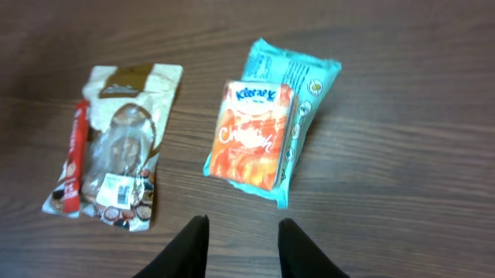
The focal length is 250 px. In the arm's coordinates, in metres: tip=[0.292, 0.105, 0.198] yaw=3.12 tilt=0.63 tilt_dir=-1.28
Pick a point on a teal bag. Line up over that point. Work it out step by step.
Teal bag: at (275, 65)
Where the gripper would land: (276, 202)
Gap right in the image ≈ 0.003 m
Gap up in the image ≈ 0.112 m
Image right, in the arm's axes = (cos(yaw), sin(yaw)) = (cos(3.12), sin(3.12)) = (-1.000, 0.022)
Image up, in the arm's axes = (-sin(yaw), cos(yaw)) = (-0.022, -1.000)
Move = gap right × image right + gap up × image up = 0.003 × (-1.000, 0.022) + 0.112 × (-0.022, -1.000) = (-0.005, -0.112) m
New position = tip + move = (0.292, 0.105) + (-0.005, -0.112) = (0.287, -0.007) m
Length of the move = √((-0.005)² + (-0.112)²) = 0.112 m
Lined up already (within 0.02 m)? 0.112 ≥ 0.02, so no
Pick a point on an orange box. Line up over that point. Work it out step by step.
Orange box: at (257, 109)
Where the gripper would land: (276, 202)
Gap right in the image ≈ -0.008 m
Gap up in the image ≈ 0.069 m
Image right, in the arm's axes = (cos(yaw), sin(yaw)) = (cos(3.12), sin(3.12)) = (-1.000, 0.022)
Image up, in the arm's axes = (-sin(yaw), cos(yaw)) = (-0.022, -1.000)
Move = gap right × image right + gap up × image up = -0.008 × (-1.000, 0.022) + 0.069 × (-0.022, -1.000) = (0.006, -0.069) m
New position = tip + move = (0.292, 0.105) + (0.006, -0.069) = (0.298, 0.036) m
Length of the move = √(0.006² + (-0.069)²) = 0.069 m
Lined up already (within 0.02 m)? 0.069 ≥ 0.02, so no
